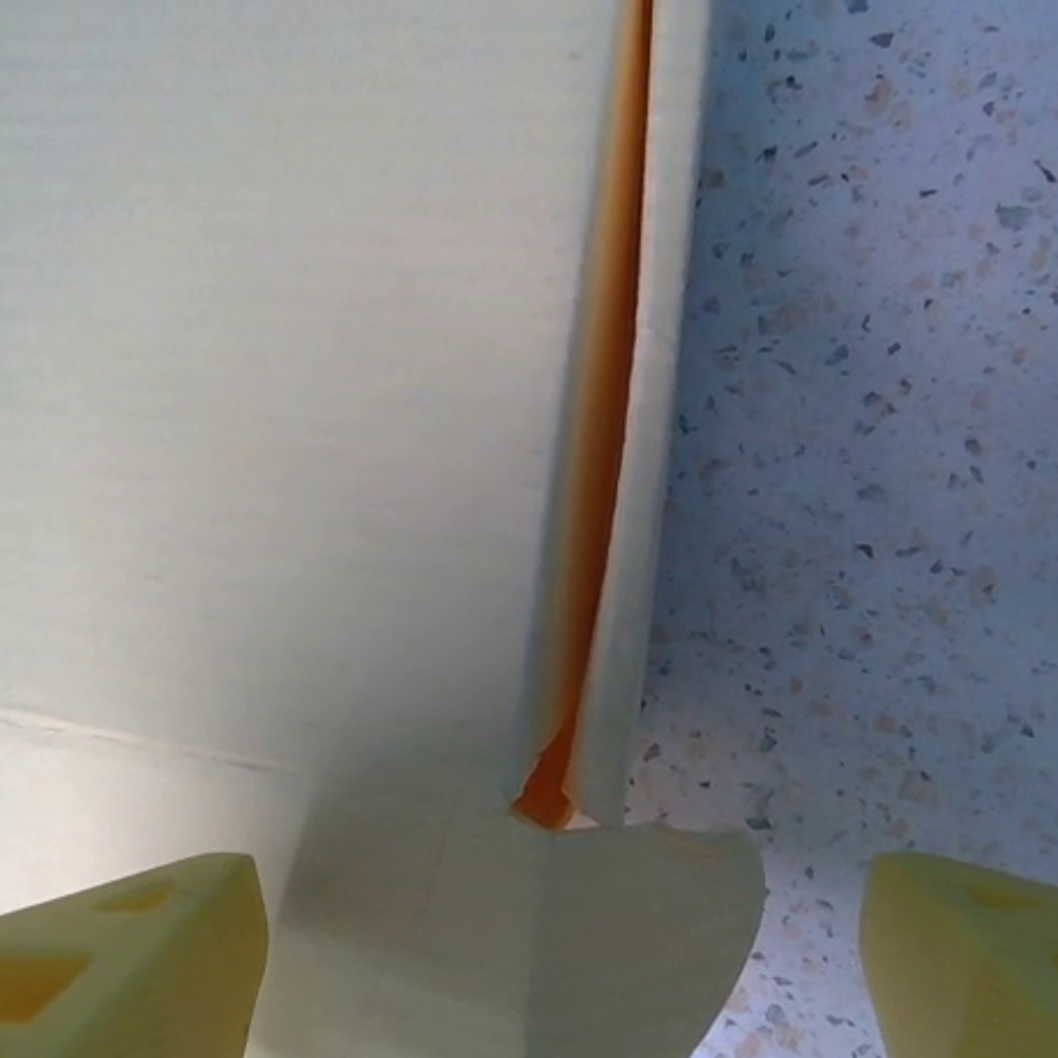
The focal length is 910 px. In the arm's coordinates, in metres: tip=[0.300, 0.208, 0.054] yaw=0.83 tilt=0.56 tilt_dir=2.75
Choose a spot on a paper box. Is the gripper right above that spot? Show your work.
Paper box: at (245, 323)
Going straight down, the gripper lands at: (560, 897)
Gap right in the image: about -0.036 m
Gap up in the image: about 0.063 m
Image right, in the arm's axes = (cos(yaw), sin(yaw)) = (cos(0.83), sin(0.83)) = (0.675, 0.738)
Image up, in the arm's axes = (-sin(yaw), cos(yaw)) = (-0.738, 0.675)
Move = gap right * image right + gap up * image up = -0.036 * (0.675, 0.738) + 0.063 * (-0.738, 0.675) = (-0.071, 0.016) m
New position = tip + move = (0.300, 0.208) + (-0.071, 0.016) = (0.229, 0.224) m
Length of the move = sqrt((-0.071)^2 + 0.016^2) = 0.073 m
Lined up (within 0.02 m)? 0.073 >= 0.02, so no
